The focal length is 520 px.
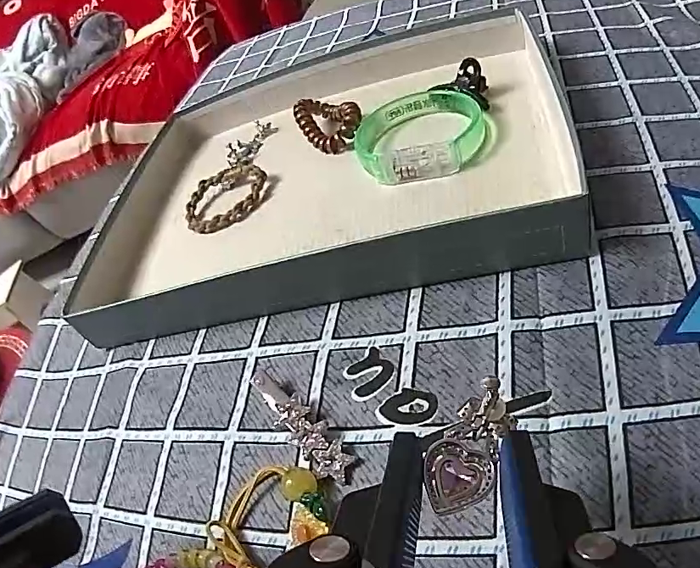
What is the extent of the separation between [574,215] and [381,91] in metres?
0.216

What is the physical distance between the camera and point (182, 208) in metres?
0.363

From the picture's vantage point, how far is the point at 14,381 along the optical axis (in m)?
0.329

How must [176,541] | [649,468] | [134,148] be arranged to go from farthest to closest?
[134,148] > [176,541] > [649,468]

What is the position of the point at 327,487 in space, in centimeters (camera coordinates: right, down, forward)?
(-1.1, 7.6, 18.8)

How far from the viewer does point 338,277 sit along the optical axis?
231 millimetres

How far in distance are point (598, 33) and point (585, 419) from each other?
0.984ft

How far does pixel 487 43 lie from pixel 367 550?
0.348 meters

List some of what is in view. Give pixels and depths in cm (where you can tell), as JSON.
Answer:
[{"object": "heart pendant", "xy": [459, 476]}, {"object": "tray", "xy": [335, 292], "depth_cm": 23.9}]

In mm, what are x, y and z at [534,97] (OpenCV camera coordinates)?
(108, -117, 291)

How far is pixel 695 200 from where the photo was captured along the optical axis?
0.200 m

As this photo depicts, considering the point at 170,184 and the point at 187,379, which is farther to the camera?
the point at 170,184

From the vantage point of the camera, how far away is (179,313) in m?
0.264

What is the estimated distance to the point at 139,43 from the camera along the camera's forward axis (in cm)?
130.6

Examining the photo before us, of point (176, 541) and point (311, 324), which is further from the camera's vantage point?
point (311, 324)

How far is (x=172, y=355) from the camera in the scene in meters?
0.272

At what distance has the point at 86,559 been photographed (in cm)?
21.1

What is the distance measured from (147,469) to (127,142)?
42.81 inches
